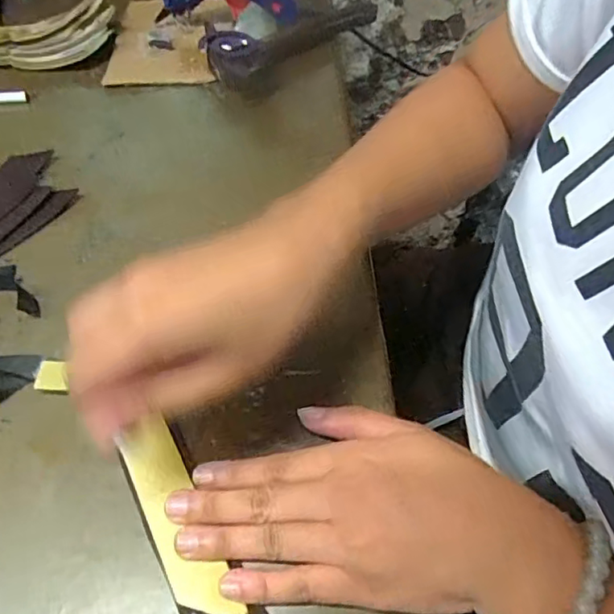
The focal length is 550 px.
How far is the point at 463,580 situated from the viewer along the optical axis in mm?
231

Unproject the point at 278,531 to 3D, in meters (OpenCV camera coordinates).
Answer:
(-0.014, 0.101, 0.262)

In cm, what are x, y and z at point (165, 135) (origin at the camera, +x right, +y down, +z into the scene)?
(-12.5, -15.1, 47.0)

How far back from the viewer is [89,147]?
46.0cm

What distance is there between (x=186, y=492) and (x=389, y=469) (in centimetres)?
10.1

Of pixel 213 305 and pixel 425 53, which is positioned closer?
pixel 213 305

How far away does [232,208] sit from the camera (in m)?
0.461

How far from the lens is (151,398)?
8.91 inches

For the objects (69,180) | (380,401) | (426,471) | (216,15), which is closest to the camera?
(426,471)

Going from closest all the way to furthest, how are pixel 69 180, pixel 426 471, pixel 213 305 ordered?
pixel 213 305 → pixel 426 471 → pixel 69 180

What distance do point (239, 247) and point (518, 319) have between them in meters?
0.144

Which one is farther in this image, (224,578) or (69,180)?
(69,180)

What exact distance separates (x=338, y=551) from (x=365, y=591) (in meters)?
0.018

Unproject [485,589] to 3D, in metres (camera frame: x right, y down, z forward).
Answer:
(0.069, 0.109, 0.229)

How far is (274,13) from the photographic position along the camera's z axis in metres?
0.534

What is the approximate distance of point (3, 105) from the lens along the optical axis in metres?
0.493

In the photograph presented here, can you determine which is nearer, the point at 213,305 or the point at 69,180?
the point at 213,305

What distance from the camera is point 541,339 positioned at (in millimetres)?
255

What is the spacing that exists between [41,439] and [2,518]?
41 mm

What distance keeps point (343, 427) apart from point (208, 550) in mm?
86

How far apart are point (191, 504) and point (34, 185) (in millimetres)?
287

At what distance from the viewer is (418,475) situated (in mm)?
253

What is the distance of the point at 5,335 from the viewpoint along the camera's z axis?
346 mm
